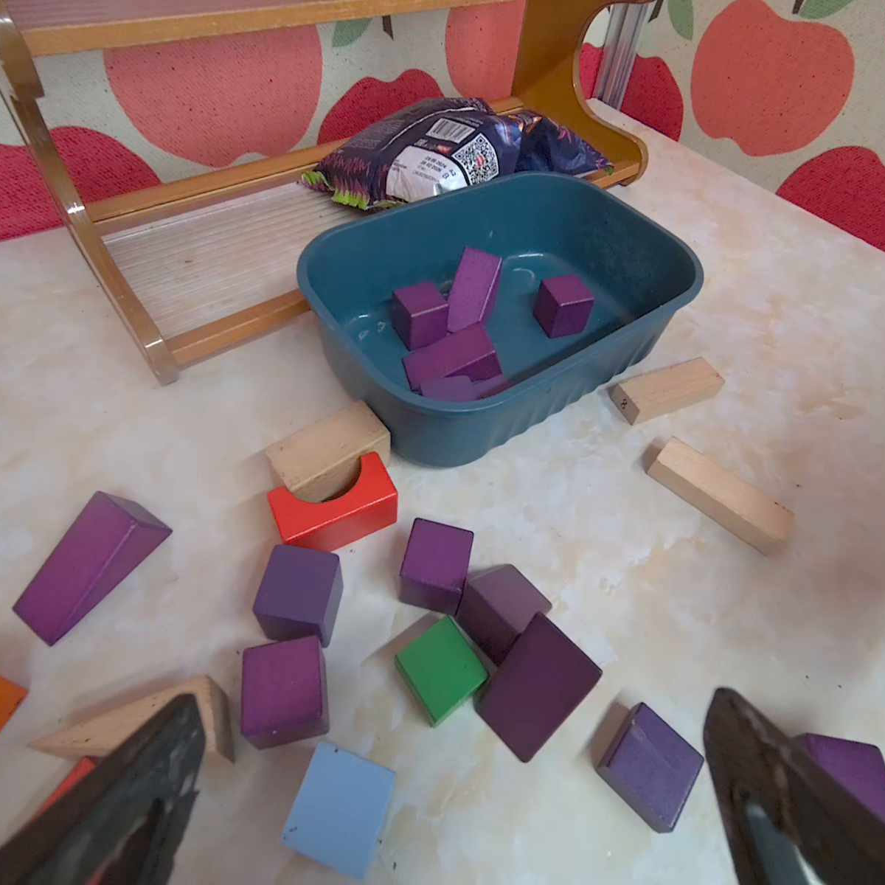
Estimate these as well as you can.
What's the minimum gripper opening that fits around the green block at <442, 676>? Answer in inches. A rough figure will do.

1

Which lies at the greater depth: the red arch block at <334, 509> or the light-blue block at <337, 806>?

red arch block

